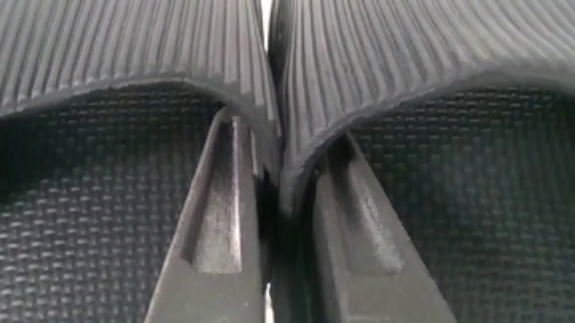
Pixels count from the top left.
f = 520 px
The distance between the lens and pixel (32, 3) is 84 mm.
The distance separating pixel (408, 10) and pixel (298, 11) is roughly 22 mm.
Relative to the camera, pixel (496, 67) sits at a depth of 72 mm.
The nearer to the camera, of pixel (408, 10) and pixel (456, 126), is pixel (408, 10).
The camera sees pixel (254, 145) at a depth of 81 mm.
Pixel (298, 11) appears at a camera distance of 99 mm.
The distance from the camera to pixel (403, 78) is 73 mm.
